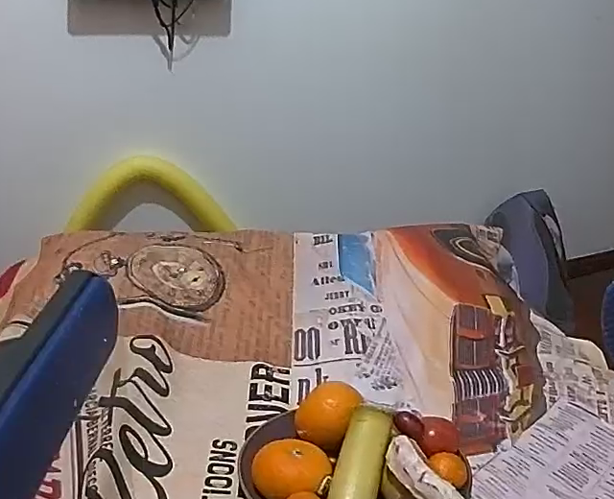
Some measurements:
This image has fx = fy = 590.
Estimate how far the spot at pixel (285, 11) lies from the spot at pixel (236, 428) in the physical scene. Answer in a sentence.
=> Going straight from the spot at pixel (236, 428) to the spot at pixel (285, 11) covers 115.0 cm.
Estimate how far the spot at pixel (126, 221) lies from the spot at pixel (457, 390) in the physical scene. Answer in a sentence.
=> Going straight from the spot at pixel (457, 390) to the spot at pixel (126, 221) covers 113.2 cm.
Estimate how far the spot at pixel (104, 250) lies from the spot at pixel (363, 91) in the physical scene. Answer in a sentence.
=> Going straight from the spot at pixel (363, 91) to the spot at pixel (104, 250) covers 98.8 cm.
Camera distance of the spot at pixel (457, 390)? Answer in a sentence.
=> The camera's distance to the spot at pixel (457, 390) comes out to 60.2 cm.
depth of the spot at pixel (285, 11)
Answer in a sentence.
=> In this image, the depth of the spot at pixel (285, 11) is roughly 140.8 cm.
